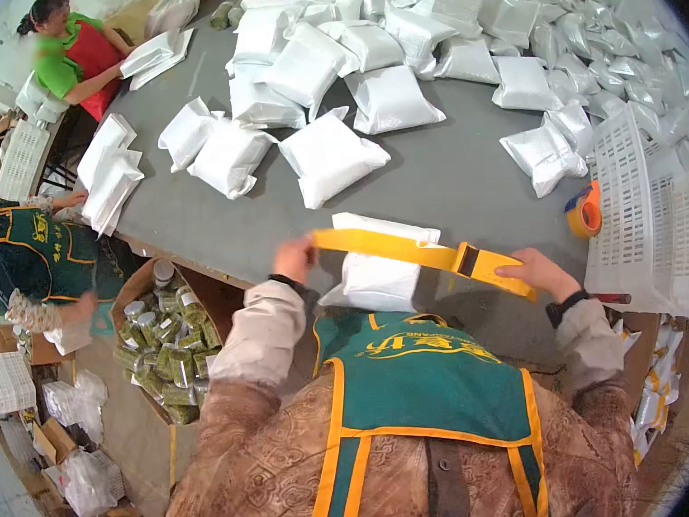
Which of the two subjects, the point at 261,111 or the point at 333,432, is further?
the point at 261,111

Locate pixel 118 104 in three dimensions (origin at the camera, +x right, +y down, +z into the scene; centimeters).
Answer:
(-97.9, -68.5, 76.6)

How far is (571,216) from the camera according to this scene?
0.54m

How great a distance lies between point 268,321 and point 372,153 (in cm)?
39.9

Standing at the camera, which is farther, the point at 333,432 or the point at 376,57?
the point at 376,57

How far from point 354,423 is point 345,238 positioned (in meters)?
0.39

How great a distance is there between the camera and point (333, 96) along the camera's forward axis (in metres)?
0.62

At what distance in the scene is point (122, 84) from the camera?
0.74 metres

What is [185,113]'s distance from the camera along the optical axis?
615 millimetres

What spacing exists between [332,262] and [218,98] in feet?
2.09

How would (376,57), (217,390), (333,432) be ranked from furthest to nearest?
(376,57) > (217,390) > (333,432)

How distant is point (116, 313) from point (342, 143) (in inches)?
43.33

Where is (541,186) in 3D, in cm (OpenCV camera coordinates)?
(48.8, -17.5, 54.2)

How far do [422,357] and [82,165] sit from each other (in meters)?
1.36

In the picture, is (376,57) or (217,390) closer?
(217,390)

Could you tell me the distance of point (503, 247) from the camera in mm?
597

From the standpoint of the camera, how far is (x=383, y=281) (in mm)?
510

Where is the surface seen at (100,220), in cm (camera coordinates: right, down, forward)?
(-79.3, -12.6, 63.9)

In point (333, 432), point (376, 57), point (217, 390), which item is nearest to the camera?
point (333, 432)

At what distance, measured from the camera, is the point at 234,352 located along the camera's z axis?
13.80 inches

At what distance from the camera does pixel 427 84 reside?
629 millimetres

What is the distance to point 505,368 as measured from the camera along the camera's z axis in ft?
0.84

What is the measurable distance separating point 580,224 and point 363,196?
0.59 meters
